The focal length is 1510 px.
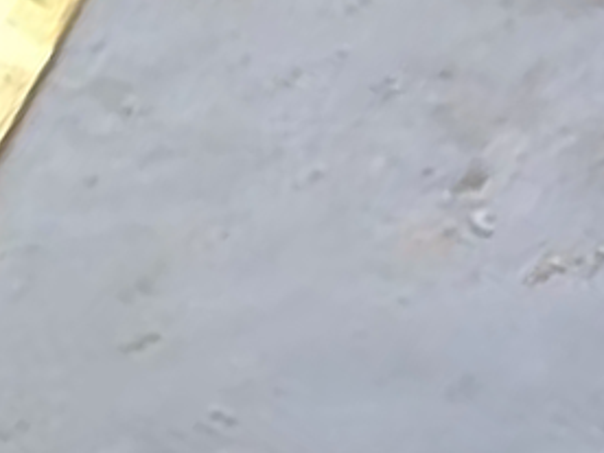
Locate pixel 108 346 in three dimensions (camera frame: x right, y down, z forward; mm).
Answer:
(-80, 50, 619)

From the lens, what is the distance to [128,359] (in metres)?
0.62

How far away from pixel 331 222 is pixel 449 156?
2.39 inches

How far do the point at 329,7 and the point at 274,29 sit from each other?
0.03 metres

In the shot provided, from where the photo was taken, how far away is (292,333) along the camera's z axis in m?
0.63

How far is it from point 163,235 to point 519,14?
192mm

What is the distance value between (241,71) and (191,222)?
7.8cm

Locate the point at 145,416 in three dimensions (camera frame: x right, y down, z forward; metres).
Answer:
(-0.063, 0.077, 0.608)

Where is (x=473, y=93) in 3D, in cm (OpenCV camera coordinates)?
(7.6, -5.9, 67.3)

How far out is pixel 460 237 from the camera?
650 mm

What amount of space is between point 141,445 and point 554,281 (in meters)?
0.19

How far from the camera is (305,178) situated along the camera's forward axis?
65.4 cm

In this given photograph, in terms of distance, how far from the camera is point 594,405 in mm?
619

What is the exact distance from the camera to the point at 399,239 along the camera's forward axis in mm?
646

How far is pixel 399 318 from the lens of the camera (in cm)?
63.1

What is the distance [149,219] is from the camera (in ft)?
2.10

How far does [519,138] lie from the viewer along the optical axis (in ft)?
2.19
